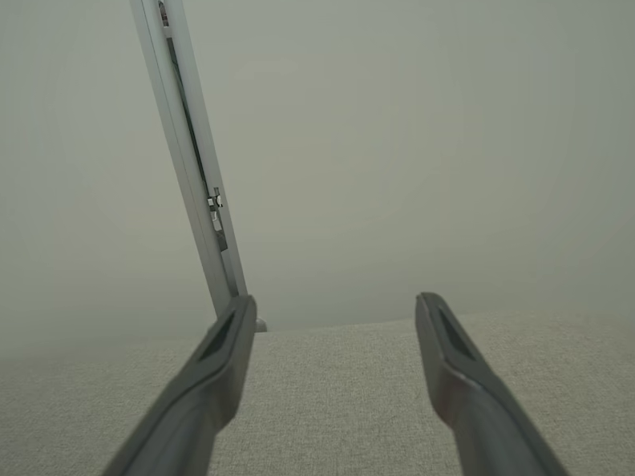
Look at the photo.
Q: So which is further, the spot at (103, 308) or the spot at (133, 11)?
(a) the spot at (103, 308)
(b) the spot at (133, 11)
A: a
Q: Is the spot at (451, 394) more remote from the camera than the spot at (117, 97)?
(a) No
(b) Yes
A: a
Q: Find the depth of the spot at (128, 276).
(a) 14.4 in
(b) 61.1 in
(c) 125.7 in
(d) 29.7 in
A: d
Q: What's the range from the camera to the spot at (572, 187)?
(a) 24.3 in
(b) 13.2 in
A: a
Q: I'd like the distance from the camera to the spot at (520, 387).
(a) 5.7 in
(b) 12.1 in
(c) 25.8 in
A: b
Q: Any idea how far the spot at (520, 387) is from the spot at (128, 276)?
(a) 27.1 in
(b) 41.2 in
(c) 62.5 in
A: a
